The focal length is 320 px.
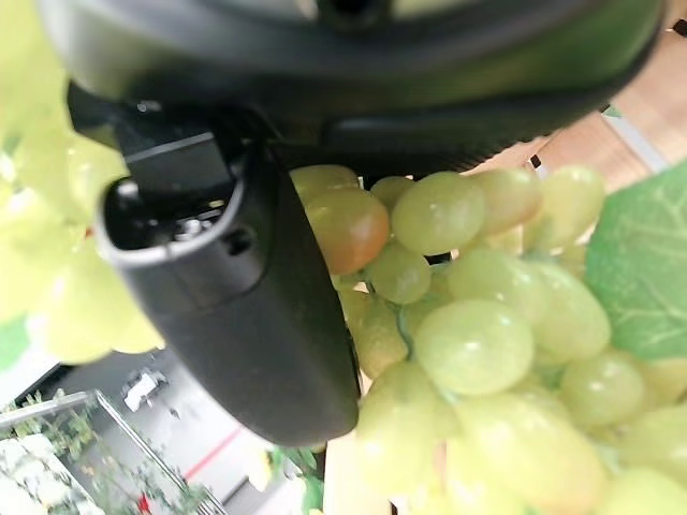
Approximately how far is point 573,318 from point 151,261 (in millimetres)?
97

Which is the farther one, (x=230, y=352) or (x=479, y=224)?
(x=479, y=224)

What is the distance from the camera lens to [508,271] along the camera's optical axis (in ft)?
0.264

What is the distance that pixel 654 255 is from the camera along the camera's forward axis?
0.247 ft

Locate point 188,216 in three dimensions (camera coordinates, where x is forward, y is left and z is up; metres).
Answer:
(0.054, 0.025, 0.008)

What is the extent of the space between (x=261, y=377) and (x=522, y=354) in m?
0.058

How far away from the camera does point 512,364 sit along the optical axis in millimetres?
74

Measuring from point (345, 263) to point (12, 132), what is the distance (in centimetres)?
8.2

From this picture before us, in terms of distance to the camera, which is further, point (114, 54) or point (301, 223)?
point (301, 223)

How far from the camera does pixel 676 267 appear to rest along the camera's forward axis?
0.239 ft

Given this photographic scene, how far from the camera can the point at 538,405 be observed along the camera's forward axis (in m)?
0.073

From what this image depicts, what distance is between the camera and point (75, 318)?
8.7cm

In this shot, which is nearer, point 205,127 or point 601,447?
point 205,127

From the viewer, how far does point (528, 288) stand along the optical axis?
0.262ft

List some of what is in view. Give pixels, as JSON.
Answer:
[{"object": "held grapes", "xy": [471, 342]}]

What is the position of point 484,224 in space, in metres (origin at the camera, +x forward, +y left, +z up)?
(0.090, -0.040, 0.012)

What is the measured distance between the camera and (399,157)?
8.6 cm

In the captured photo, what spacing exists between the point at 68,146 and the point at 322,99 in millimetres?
69
